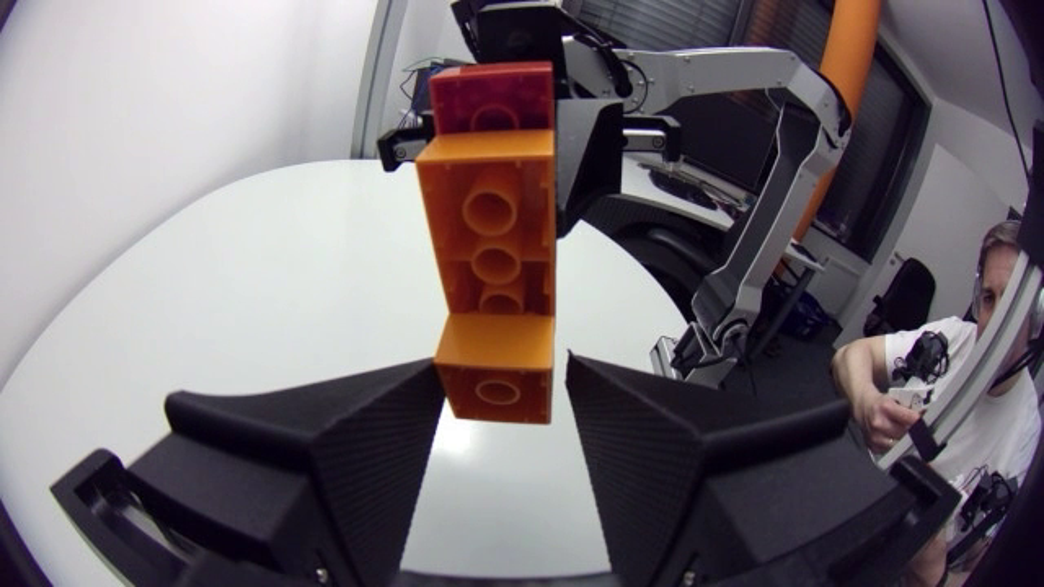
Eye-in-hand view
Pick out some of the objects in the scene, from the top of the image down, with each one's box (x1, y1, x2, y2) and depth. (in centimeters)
black computer monitor: [657, 95, 775, 194]; 151.8 cm
black keyboard: [649, 170, 716, 209]; 145.2 cm
black office chair: [584, 197, 745, 321]; 96.3 cm

